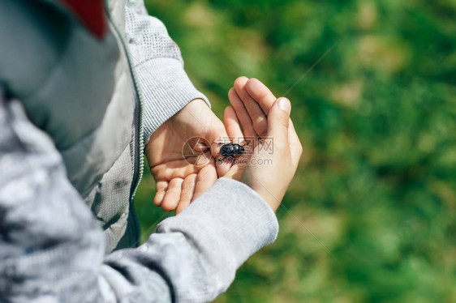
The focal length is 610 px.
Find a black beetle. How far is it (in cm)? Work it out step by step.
Position in the image: (230, 151)
Endpoints: (220, 153), (243, 147)
Size in the image = √((243 - 220)² + (153 - 147)²) = 24 px
Actual size ≈ 2.2 cm
Depth = focal length × actual size / size in the image = 610 × 2.2 / 24 = 55.9 cm
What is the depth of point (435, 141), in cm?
72.6
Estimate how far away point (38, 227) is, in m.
0.338
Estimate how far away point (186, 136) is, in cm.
55.8
